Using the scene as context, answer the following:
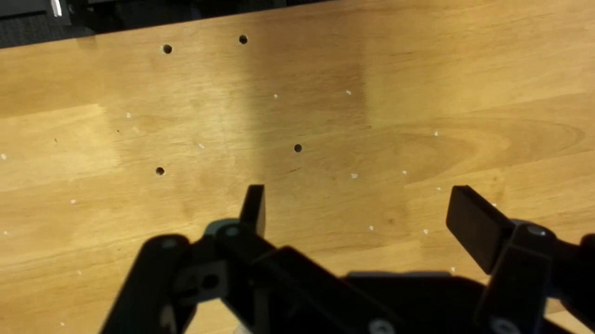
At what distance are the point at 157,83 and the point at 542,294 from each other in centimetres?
37.5

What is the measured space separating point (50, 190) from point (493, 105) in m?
0.52

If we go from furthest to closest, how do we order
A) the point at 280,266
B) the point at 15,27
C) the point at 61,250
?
the point at 61,250, the point at 15,27, the point at 280,266

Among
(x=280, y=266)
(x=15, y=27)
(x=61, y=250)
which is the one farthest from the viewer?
(x=61, y=250)

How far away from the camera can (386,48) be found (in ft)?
1.24

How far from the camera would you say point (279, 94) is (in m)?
0.38

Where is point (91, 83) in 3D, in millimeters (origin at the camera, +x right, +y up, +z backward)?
(-220, 91, -362)

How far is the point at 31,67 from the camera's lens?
35.5cm

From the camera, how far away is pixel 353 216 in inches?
16.43

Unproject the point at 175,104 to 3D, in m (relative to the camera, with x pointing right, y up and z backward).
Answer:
(-0.134, 0.070, -0.373)

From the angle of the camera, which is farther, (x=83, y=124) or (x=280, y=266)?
(x=83, y=124)

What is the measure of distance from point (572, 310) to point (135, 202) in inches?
15.56

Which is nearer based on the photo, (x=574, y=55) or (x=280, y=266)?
(x=280, y=266)

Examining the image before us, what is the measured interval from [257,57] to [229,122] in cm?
7.8

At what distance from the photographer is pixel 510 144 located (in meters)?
0.41

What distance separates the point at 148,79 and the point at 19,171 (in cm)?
17.7

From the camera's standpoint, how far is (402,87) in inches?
15.30

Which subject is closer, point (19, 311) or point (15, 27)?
point (15, 27)

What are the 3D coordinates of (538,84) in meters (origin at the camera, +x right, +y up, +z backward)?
(0.281, 0.099, -0.400)

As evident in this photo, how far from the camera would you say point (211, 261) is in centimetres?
11.0

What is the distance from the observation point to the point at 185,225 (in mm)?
404

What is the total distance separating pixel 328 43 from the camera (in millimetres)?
372

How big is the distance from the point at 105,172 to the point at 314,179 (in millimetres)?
237
